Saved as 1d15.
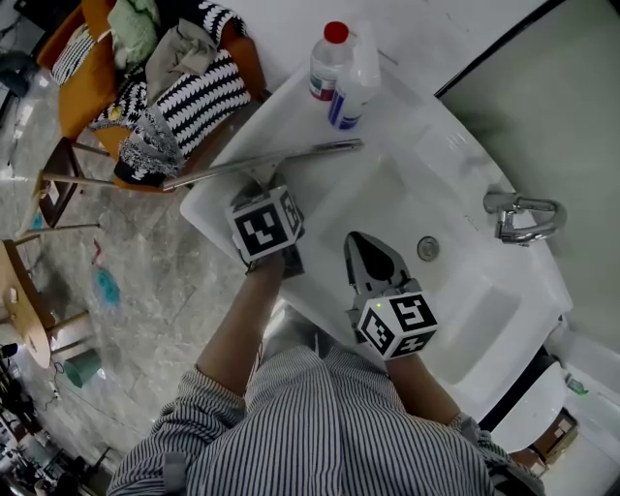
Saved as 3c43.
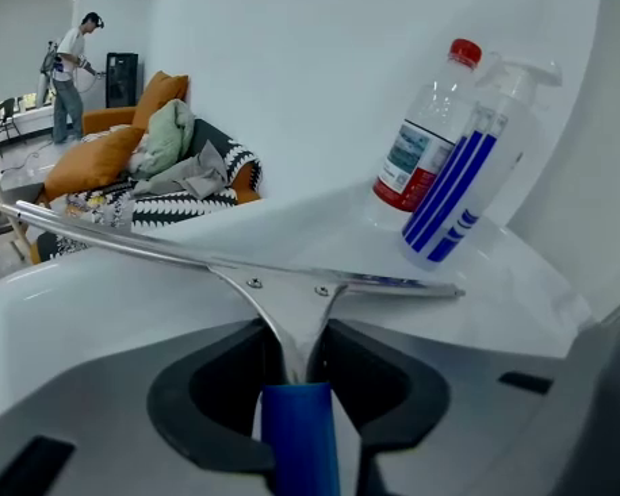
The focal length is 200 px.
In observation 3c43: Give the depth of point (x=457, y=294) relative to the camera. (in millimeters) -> 167 millimeters.
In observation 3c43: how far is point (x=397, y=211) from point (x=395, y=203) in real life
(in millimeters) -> They're about 10 millimeters apart.
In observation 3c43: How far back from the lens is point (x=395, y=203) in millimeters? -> Around 223 millimeters.
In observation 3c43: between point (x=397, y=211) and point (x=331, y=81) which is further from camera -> Point (x=331, y=81) is farther.
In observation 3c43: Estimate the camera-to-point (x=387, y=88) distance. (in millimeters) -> Roughly 308 millimeters.
